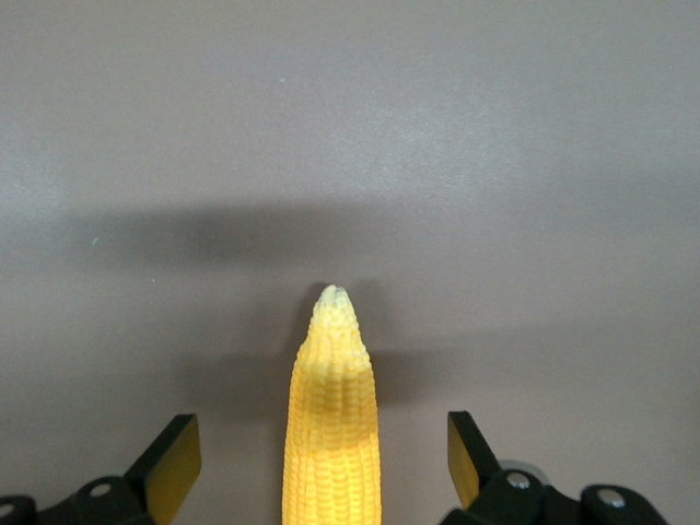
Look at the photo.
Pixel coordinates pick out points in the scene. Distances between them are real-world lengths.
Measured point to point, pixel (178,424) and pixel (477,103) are 18.4 cm apart.
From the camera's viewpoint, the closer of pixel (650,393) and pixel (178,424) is pixel (178,424).
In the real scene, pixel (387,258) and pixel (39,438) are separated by 20.5 cm, point to point.
